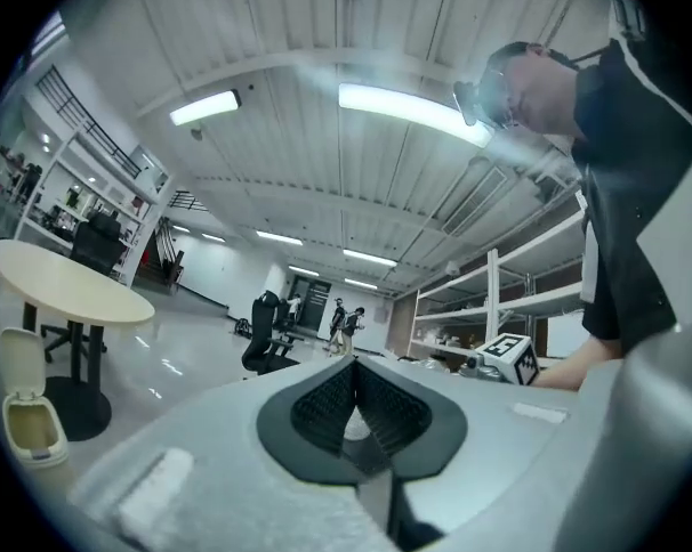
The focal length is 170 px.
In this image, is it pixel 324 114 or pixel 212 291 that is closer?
pixel 324 114

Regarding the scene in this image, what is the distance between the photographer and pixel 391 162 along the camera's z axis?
70.81 inches

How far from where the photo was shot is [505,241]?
74.95 inches

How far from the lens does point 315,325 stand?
19.845 feet

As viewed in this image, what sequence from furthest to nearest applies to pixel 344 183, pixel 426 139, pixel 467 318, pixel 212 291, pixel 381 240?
pixel 212 291 → pixel 381 240 → pixel 344 183 → pixel 467 318 → pixel 426 139

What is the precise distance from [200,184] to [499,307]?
206.63 inches

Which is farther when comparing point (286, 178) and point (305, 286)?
point (305, 286)

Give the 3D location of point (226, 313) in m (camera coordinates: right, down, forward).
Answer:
(-4.045, 1.269, 5.180)

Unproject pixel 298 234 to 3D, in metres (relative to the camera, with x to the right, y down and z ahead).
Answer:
(-1.270, -1.115, 4.478)

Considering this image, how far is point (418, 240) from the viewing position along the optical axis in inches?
127.68

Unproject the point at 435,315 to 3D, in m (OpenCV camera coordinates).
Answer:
(1.310, 0.583, 2.329)

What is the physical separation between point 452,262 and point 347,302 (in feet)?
14.65

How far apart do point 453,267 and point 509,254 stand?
1131 millimetres

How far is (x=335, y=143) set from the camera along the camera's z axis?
1.73m

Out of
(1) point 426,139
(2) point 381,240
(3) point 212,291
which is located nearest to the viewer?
(1) point 426,139

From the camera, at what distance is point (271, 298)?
1.84 meters

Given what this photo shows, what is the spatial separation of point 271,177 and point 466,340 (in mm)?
4122

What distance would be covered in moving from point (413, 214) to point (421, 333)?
212.6 centimetres

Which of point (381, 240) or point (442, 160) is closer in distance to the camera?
point (442, 160)

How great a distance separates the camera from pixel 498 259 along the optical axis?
4.267ft

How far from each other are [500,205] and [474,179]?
17.23 inches

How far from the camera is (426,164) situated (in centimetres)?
166.6

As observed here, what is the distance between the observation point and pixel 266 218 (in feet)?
13.22
